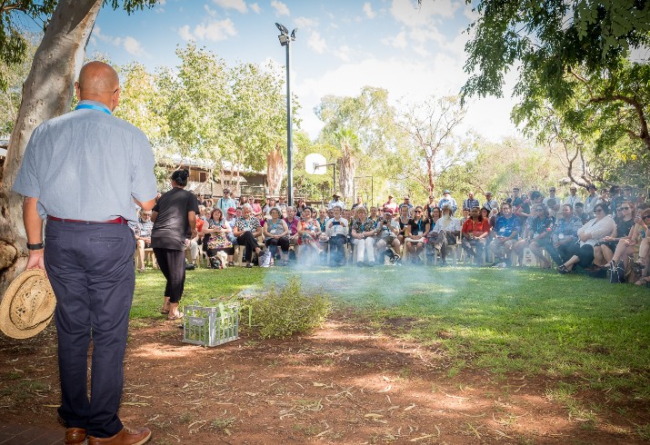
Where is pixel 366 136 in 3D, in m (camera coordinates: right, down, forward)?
(4.49, -9.23, 50.38)

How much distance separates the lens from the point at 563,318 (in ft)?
19.5

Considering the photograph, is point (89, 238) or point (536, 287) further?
point (536, 287)

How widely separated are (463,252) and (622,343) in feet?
28.6

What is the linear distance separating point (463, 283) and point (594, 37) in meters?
4.72

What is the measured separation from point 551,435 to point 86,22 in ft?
19.2

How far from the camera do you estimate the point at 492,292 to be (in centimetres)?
789

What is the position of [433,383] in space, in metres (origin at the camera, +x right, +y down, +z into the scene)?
(0.86, 1.28, 3.71)

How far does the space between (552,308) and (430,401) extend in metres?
4.03

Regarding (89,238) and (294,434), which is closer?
(89,238)

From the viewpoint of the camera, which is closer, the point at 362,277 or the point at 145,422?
the point at 145,422

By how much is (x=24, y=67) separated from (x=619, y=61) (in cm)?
2414

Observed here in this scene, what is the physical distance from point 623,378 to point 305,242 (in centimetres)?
1006

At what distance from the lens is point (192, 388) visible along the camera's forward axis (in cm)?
368

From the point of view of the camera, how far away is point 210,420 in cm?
310

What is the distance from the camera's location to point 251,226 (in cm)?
1314

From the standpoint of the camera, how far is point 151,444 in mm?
2740

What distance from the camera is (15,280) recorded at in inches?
109

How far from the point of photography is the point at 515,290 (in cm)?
817

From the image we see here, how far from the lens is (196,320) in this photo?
484cm

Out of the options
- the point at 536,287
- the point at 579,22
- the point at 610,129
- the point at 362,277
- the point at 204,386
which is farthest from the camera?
the point at 610,129

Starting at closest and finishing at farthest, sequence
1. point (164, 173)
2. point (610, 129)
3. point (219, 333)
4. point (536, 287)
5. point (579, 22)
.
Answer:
1. point (579, 22)
2. point (219, 333)
3. point (536, 287)
4. point (610, 129)
5. point (164, 173)

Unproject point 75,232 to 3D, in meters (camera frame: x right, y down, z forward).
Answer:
(-1.28, 0.05, 2.40)
